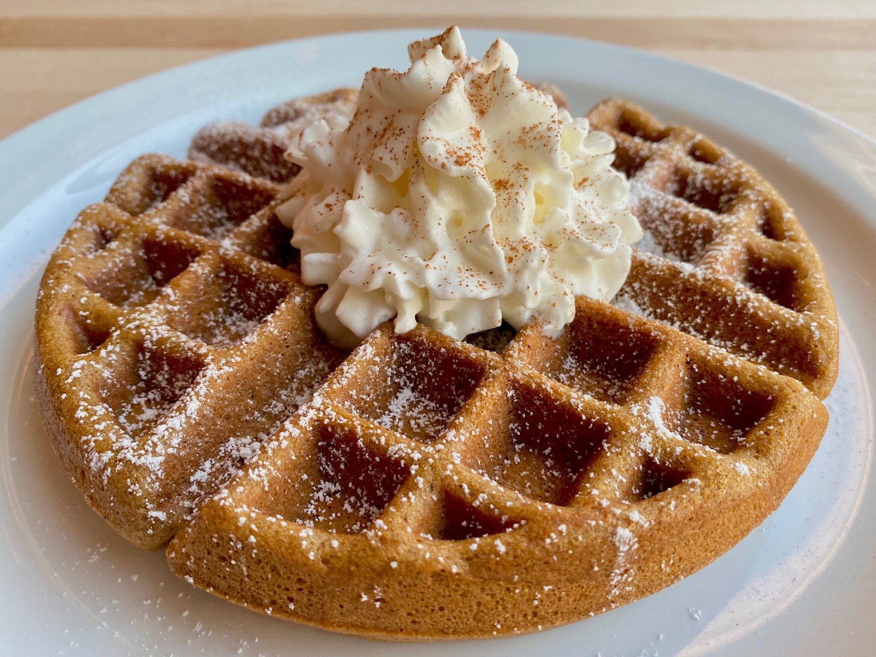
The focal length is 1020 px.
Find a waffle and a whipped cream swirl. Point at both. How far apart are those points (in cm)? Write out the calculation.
Waffle: pixel (429, 406), depth ≈ 22.7 cm
Whipped cream swirl: pixel (455, 201), depth ≈ 22.6 cm
Offset in the image plane ≈ 4.6 cm
Depth offset = 22.7 - 22.6 = 0.1 cm
Distance = √(offset in the image plane² + depth offset²) = √(4.6² + 0.1²) = 4.6 cm
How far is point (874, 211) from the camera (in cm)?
30.6
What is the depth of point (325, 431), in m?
0.21
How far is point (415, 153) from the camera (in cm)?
22.7
